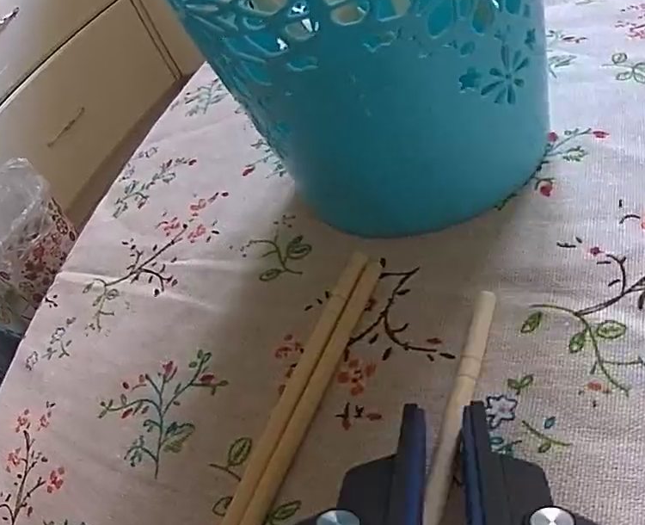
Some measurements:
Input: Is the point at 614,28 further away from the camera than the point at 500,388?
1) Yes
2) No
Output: 1) Yes
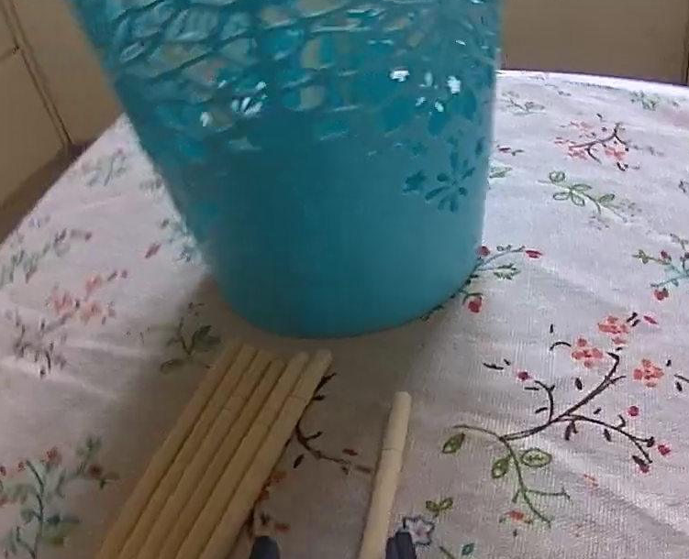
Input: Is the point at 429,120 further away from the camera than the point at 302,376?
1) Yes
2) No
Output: 2) No
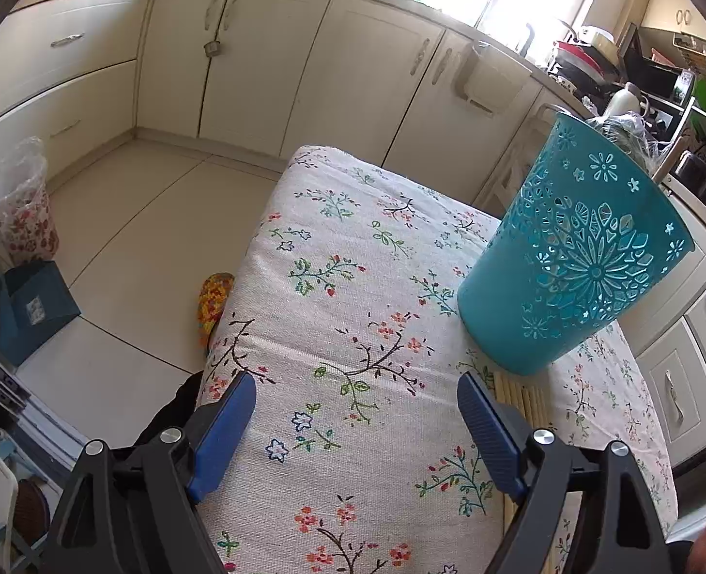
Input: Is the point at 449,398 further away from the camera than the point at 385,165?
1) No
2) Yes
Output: 1) No
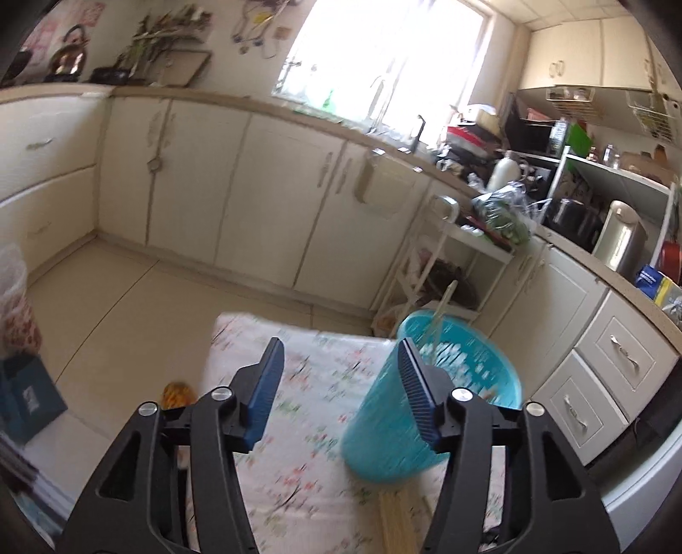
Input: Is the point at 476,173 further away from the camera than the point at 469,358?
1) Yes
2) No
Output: 1) Yes
